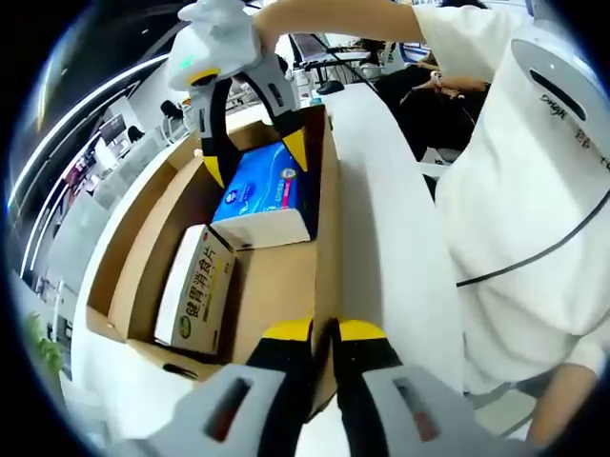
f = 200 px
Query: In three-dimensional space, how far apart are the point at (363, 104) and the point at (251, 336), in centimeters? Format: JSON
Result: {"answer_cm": 54.1}
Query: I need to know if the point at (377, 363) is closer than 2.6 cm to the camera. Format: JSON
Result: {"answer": false}
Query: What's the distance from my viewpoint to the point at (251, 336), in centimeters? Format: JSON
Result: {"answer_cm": 16.7}
